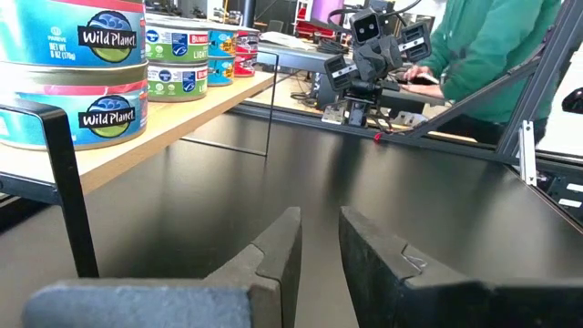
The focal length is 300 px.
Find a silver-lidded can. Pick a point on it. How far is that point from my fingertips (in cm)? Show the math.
Where the fingertips would meet: pixel (321, 218), depth: about 11.0 cm
Silver-lidded can: pixel (177, 80), depth: about 26.0 cm
Ahead = object depth - fingertip depth = 26.0 - 11.0 = 15.0 cm
Right of the fingertips: about -11.4 cm
Down from the fingertips: about -9.6 cm
Distance = sqrt(ahead^2 + right^2 + down^2) = sqrt(15.0^2 + (-11.4)^2 + (-9.6)^2) = 21.1 cm
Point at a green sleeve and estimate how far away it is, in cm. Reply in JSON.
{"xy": [506, 28], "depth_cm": 71.4}
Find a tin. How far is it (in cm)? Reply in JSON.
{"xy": [71, 33], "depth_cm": 14.1}
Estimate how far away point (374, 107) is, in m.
0.754
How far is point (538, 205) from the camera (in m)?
0.541
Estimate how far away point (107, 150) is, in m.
0.171
